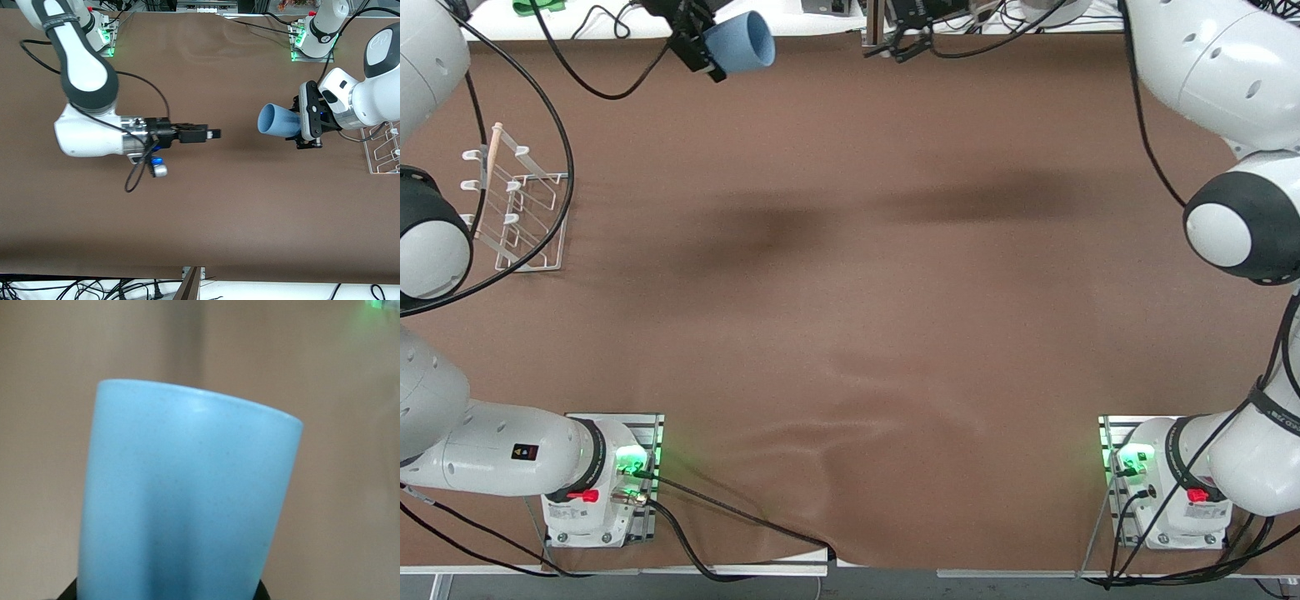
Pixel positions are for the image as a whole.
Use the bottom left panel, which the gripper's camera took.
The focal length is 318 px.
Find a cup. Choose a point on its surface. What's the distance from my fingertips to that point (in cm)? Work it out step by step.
Where the fingertips would meet: pixel (170, 577), depth ≈ 16.4 cm
Cup: pixel (187, 520), depth ≈ 8.4 cm
Forward = object depth − fingertip depth = 8.4 − 16.4 = -8.0 cm
Right of the fingertips ≈ 1.0 cm
Down from the fingertips ≈ -4.6 cm
Total distance = √(forward² + right² + down²) = √((-8.0)² + 1.0² + (-4.6)²) = 9.3 cm
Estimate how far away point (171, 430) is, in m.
0.078
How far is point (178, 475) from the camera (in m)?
0.081
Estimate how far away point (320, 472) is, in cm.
60.9
